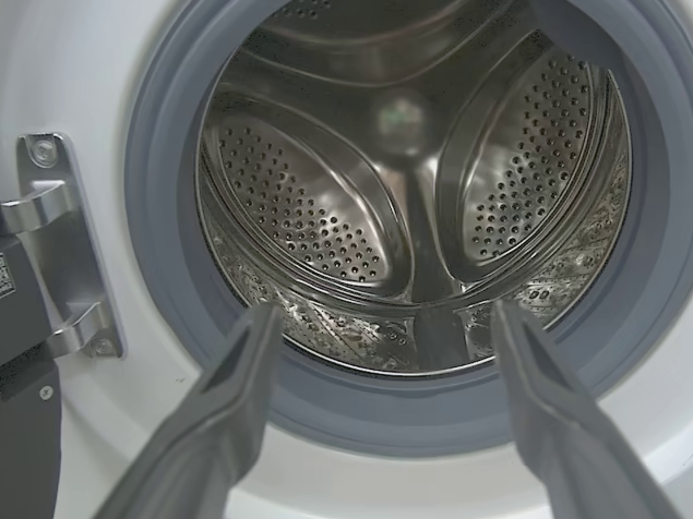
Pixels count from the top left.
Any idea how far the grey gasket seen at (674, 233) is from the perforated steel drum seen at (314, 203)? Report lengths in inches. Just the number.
19.1
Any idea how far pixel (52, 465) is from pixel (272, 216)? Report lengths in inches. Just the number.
18.3
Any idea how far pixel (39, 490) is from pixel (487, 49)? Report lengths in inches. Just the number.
23.2
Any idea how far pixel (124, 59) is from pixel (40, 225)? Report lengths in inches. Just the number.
3.8
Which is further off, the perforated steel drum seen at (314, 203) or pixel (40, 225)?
perforated steel drum seen at (314, 203)
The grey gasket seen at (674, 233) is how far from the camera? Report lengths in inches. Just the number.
11.8
